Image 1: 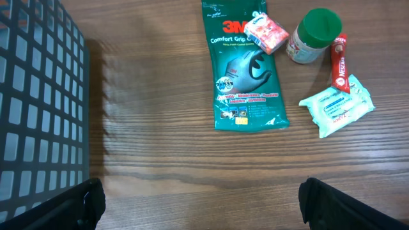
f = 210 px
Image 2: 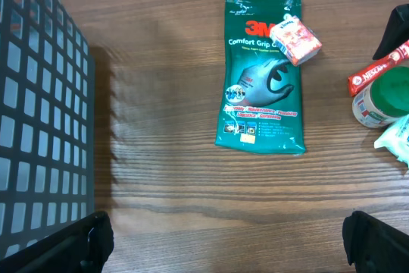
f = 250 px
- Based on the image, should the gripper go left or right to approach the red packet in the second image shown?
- right
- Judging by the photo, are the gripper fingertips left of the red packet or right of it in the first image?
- left
